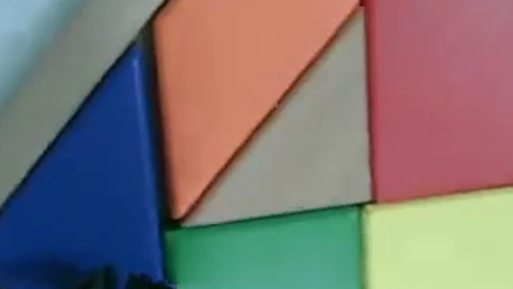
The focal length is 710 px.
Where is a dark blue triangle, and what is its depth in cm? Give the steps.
Position in the image: (90, 201)
Endpoints: (49, 147), (162, 235)
Apparent span = √((162 - 49)² + (235 - 147)²) = 143 px
True span ≈ 2.5 cm
Distance = focal length · true span / apparent span = 710 · 2.5 / 143 = 12.4 cm
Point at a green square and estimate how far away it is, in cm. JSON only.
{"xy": [262, 280], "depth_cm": 12.8}
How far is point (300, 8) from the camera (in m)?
0.12
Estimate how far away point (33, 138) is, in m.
0.12
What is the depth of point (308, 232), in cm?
12.6
